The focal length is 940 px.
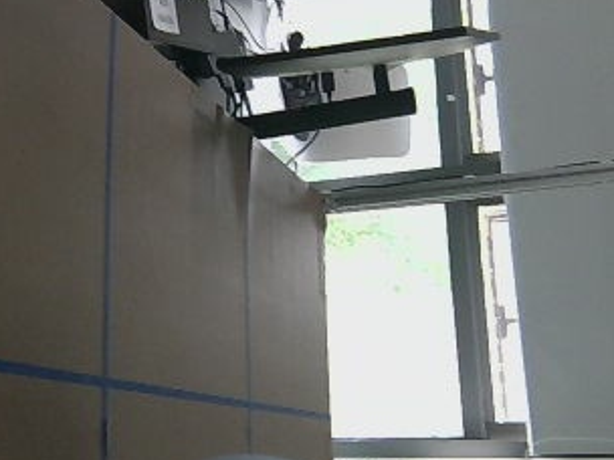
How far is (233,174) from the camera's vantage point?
1322 mm

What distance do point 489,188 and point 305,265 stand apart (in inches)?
13.45

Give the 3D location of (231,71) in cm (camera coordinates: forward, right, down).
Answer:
(132.6, -10.7, -22.4)

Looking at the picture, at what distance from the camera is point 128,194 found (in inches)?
39.83

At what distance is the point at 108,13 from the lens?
100.3 centimetres

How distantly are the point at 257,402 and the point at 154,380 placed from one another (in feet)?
1.062

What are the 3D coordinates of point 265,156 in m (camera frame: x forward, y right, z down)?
(1.462, -0.065, -0.115)

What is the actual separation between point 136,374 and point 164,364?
0.228 ft

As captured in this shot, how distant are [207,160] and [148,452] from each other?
0.413 metres

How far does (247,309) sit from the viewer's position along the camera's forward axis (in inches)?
52.24

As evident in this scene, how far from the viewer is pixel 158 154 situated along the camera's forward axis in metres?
1.095

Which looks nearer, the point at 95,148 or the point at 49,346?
the point at 49,346

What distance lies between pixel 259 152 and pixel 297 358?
13.59 inches

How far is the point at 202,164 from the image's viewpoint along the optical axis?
4.005 feet

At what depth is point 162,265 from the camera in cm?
107.4

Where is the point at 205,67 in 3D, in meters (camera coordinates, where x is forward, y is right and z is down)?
(1.397, -0.153, -0.243)

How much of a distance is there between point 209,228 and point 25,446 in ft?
1.615

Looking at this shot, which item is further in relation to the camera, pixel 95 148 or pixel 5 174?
pixel 95 148

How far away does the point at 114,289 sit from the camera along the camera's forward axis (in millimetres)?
958

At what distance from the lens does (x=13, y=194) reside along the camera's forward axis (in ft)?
2.627
